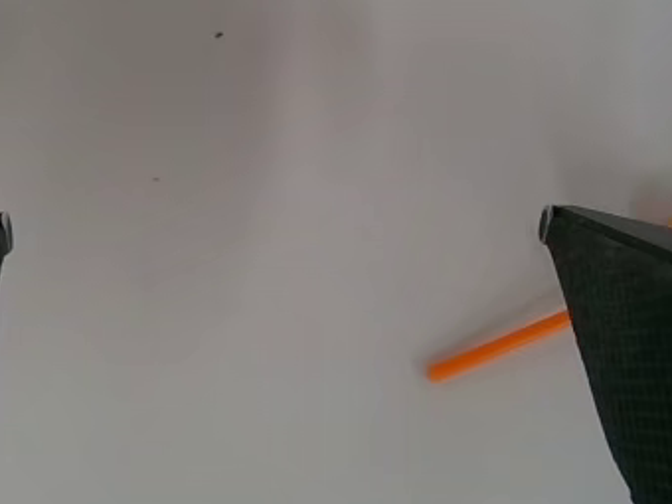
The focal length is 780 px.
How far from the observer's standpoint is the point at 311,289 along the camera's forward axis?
19.8 cm

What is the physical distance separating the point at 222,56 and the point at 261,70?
0.44 inches

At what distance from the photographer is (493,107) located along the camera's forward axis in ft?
0.697

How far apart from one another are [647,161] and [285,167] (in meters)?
0.098

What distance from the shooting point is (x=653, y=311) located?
0.272ft

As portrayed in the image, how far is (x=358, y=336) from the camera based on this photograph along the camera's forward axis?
198 mm

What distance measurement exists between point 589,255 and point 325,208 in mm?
110

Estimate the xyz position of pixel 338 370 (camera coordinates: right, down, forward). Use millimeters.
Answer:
(0, 29, 196)

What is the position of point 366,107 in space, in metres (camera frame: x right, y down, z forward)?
(0.008, -0.039, 0.207)

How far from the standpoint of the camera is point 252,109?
0.662 feet

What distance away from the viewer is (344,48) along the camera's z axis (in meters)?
0.208

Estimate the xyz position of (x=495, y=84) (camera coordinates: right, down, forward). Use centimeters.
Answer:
(4.3, -4.6, 21.3)

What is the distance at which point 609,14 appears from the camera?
0.222 m

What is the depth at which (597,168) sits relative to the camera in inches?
8.43

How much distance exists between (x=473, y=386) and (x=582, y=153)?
69 millimetres

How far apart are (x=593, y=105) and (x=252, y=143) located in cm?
9.4

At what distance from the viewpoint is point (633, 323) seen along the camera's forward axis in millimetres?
87
